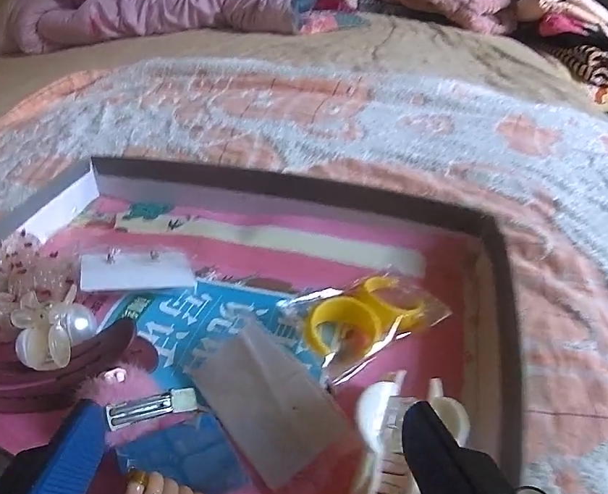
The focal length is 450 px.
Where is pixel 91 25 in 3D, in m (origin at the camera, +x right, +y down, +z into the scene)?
(-0.610, -0.686, 1.111)

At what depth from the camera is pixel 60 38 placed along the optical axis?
115.1 centimetres

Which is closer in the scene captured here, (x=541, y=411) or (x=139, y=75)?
(x=541, y=411)

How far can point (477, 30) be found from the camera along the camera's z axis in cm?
126.0

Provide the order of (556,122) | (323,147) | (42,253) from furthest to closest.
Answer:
(556,122) → (323,147) → (42,253)

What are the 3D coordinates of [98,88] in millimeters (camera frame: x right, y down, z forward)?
(-312, -257, 612)

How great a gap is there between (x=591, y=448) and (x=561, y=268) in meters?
0.14

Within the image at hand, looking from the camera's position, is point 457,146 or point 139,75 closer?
point 457,146

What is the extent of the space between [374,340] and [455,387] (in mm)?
46

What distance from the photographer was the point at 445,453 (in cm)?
8.5

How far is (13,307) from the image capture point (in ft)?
0.59

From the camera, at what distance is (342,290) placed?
230 mm

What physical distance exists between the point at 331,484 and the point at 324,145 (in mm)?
332

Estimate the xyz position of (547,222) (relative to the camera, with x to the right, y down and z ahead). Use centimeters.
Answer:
(20.0, -2.4, 32.6)

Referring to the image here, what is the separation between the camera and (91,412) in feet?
0.32

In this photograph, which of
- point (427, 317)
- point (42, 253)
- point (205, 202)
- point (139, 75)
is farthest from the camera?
point (139, 75)

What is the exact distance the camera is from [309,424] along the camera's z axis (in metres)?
0.16

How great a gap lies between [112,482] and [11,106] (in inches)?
30.04

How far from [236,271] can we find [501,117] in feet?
1.49

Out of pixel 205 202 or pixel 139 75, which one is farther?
pixel 139 75

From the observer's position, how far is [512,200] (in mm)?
352

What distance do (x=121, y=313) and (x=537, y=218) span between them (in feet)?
1.03

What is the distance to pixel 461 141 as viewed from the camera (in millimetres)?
460
